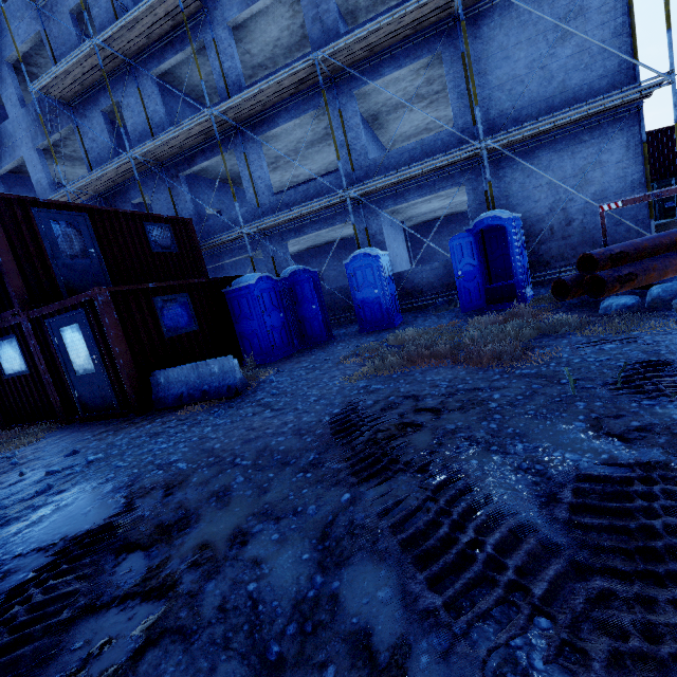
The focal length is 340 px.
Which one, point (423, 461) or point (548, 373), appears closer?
point (423, 461)

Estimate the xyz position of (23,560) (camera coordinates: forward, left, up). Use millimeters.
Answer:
(2842, 2642, -1860)

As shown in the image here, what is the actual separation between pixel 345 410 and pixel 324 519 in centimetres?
182

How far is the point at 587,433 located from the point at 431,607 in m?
1.93

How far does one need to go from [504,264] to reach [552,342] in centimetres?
494

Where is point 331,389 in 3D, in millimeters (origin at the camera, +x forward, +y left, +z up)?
(5387, 109, -816)

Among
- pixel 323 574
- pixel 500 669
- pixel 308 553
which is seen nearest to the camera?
pixel 500 669

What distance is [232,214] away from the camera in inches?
553

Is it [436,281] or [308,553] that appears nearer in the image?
[308,553]

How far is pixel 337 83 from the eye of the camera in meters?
11.6

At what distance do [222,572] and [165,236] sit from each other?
11349 mm

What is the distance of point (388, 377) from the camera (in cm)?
531

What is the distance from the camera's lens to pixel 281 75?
411 inches

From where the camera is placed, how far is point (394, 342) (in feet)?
24.5

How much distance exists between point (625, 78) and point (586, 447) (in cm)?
1188

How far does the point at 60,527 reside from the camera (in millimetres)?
3223

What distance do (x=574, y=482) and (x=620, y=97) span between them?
1065 centimetres

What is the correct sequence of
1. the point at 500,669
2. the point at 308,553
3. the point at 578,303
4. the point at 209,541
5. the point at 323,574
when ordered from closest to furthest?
1. the point at 500,669
2. the point at 323,574
3. the point at 308,553
4. the point at 209,541
5. the point at 578,303

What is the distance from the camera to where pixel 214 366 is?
6551mm

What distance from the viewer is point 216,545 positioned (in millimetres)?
2553

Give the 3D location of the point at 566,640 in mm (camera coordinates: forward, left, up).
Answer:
(1402, -944, -1251)

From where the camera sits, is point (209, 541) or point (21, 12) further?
point (21, 12)

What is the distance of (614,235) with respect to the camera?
32.9 ft
